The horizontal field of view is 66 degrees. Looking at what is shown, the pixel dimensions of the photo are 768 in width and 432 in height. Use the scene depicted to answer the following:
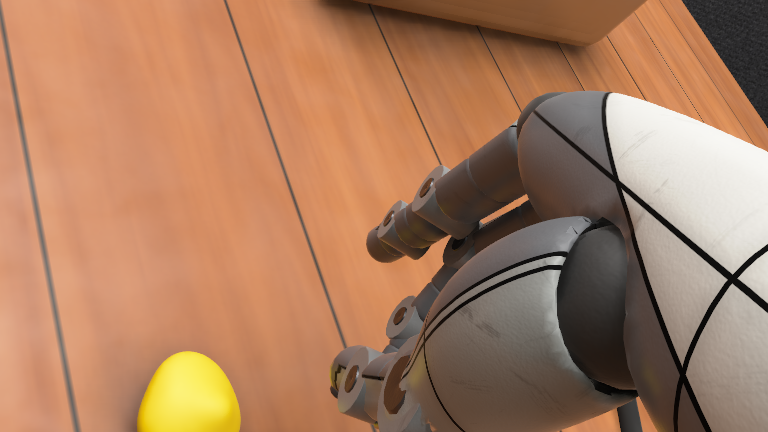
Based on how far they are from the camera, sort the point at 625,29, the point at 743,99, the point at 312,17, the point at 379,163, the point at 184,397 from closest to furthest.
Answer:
the point at 184,397
the point at 379,163
the point at 312,17
the point at 625,29
the point at 743,99

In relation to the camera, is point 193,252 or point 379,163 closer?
point 193,252

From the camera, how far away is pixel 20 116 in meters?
0.274

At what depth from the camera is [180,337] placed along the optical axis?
0.266 metres

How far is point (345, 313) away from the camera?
0.321 metres

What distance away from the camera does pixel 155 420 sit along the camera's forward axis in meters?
0.219

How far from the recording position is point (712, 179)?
7.6cm

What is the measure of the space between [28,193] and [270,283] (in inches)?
4.56

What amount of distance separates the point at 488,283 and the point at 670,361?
31 mm

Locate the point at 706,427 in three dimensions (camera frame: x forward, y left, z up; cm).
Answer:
(6.1, -3.3, -2.2)

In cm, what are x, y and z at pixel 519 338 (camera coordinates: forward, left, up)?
(8.8, -2.0, -1.8)

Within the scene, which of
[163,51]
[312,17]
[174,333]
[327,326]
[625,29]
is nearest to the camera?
[174,333]

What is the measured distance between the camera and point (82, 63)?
306 millimetres

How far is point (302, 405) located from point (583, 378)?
0.718ft

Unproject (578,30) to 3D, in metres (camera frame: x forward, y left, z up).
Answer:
(0.607, -0.198, 0.189)

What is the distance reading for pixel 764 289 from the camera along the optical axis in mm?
60

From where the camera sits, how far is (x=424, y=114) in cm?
44.8

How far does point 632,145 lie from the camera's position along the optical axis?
93 mm

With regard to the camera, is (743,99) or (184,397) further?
(743,99)

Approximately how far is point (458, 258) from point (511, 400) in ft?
0.288

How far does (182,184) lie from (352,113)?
139mm

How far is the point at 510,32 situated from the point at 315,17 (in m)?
0.243
